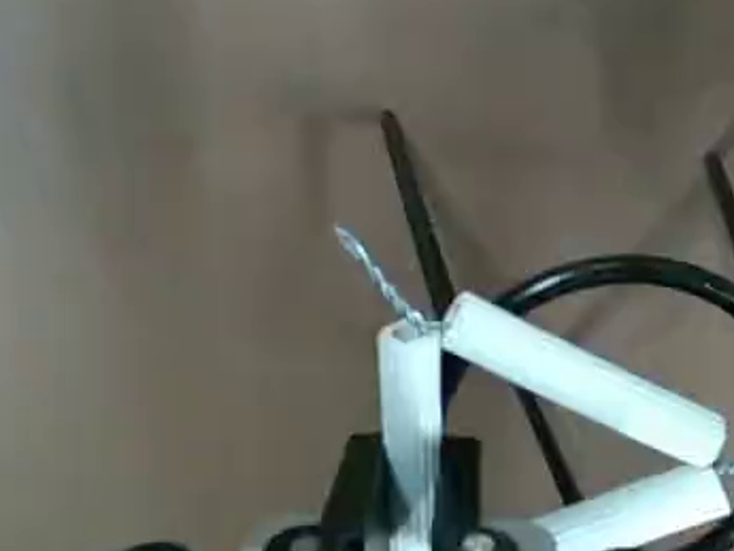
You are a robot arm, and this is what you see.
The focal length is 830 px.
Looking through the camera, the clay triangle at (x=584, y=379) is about 6.1 in away.
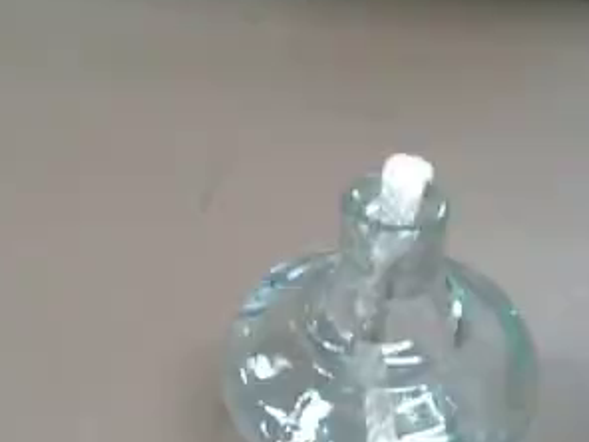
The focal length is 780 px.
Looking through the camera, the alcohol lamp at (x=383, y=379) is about 7.2 in away.
